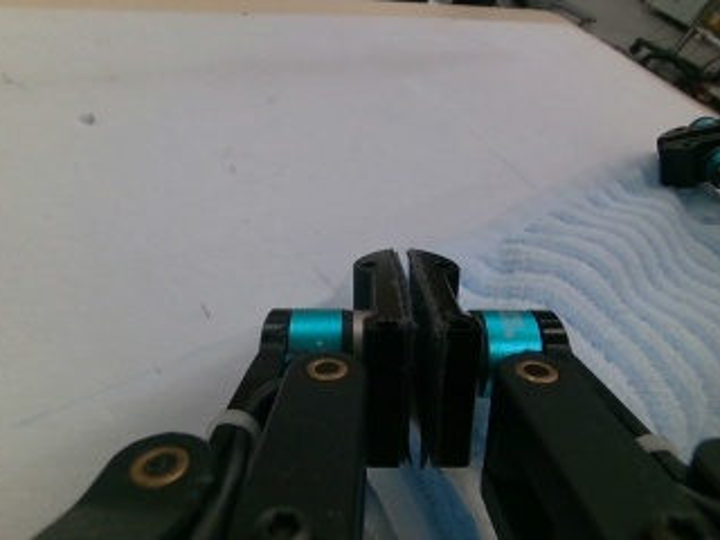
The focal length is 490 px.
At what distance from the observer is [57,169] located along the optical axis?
0.17 meters

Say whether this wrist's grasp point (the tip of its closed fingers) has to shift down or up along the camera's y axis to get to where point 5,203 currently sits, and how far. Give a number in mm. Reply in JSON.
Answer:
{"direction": "up", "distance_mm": 28}

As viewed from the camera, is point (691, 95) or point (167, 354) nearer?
point (167, 354)

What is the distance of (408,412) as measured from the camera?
0.272ft

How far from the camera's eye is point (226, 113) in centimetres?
22.2

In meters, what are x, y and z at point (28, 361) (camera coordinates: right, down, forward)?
(-0.084, 0.023, 0.122)

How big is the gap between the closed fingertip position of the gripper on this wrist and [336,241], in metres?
0.08

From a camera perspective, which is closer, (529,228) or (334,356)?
(334,356)

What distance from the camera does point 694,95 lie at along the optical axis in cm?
301.2

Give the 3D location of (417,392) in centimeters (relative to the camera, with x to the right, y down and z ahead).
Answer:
(1.0, 2.2, 8.9)

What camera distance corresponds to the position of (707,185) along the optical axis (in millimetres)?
269

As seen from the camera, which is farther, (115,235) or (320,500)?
(115,235)

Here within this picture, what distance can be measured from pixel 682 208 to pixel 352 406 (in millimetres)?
259

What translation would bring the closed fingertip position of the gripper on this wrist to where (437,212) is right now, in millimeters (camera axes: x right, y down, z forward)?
(27, -33, 107)

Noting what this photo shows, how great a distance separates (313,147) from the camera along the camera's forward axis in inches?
8.87

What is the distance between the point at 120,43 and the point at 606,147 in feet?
0.99

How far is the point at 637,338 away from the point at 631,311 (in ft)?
0.04

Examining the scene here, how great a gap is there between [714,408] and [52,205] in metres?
0.24

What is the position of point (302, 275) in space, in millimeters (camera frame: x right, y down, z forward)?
(-20, 2, 171)

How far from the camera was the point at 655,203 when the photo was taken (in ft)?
0.82

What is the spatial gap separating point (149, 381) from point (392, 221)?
11.6 centimetres

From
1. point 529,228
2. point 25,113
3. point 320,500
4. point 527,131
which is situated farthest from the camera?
point 527,131

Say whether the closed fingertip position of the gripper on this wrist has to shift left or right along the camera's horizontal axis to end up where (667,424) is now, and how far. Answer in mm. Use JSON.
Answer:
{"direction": "right", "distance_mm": 95}

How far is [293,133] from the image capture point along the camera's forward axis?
0.747ft

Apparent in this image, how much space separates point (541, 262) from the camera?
199 millimetres

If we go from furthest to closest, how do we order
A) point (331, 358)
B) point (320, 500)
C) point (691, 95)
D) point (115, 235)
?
point (691, 95) → point (115, 235) → point (331, 358) → point (320, 500)

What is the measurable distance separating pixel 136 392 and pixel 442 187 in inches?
6.46
